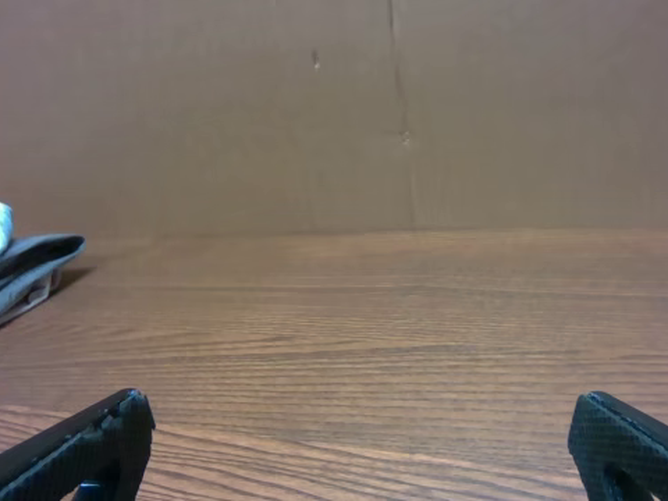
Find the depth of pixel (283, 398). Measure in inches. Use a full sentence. From the viewpoint of this photo, pixel (283, 398) is 14.6 in away.
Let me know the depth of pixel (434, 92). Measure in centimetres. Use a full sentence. From the viewpoint of this photo, pixel (434, 92) is 53.5 cm away.
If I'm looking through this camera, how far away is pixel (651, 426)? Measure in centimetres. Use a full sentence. In this image, the depth of pixel (651, 426) is roughly 7.0 cm.
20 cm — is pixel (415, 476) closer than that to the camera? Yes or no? No
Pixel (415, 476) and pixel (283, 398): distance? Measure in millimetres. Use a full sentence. Pixel (415, 476) and pixel (283, 398) sit about 129 mm from each other.
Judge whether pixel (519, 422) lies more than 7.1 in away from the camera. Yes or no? Yes
